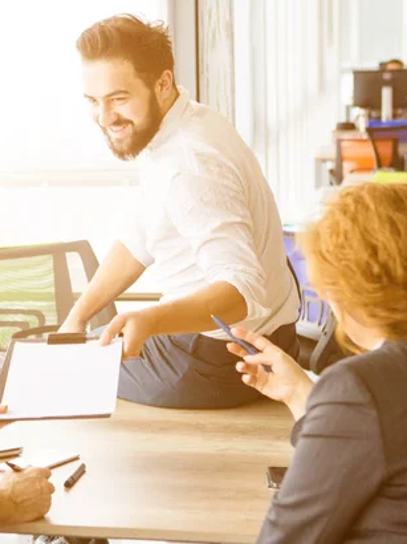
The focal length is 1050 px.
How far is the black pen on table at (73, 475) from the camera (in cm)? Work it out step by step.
Endpoints: (85, 465), (63, 489)
Physical size ≈ 6.9 cm
Apparent size = √((85 - 63)² + (489 - 465)²) = 33 px
Distance = focal length × physical size / apparent size = 1050 × 6.9 / 33 = 219.5 cm
